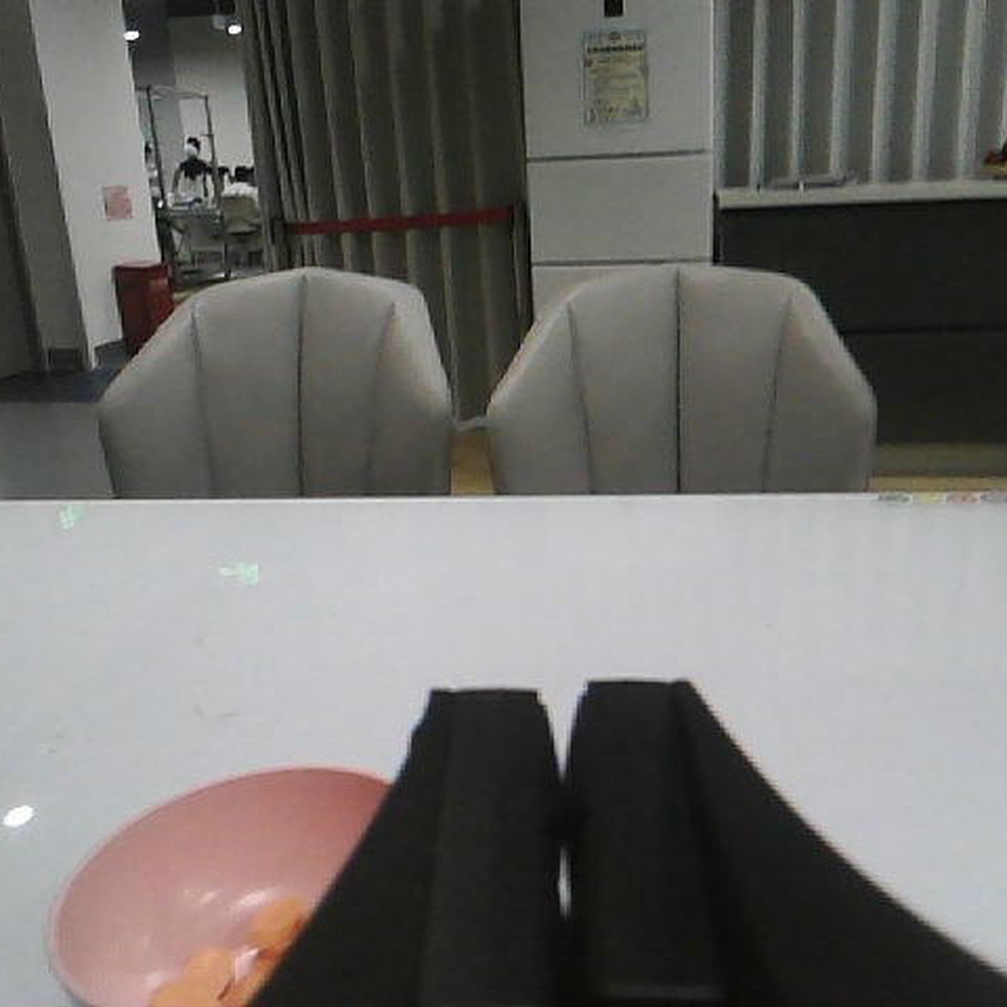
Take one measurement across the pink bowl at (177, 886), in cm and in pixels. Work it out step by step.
True size ≈ 13.0 cm
Opposite edges: (52, 966), (364, 776)
Apparent size = √((364 − 52)² + (966 − 776)²) = 365 px
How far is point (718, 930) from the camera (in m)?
0.08
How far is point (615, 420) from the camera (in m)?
1.34
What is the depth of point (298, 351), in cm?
145.2
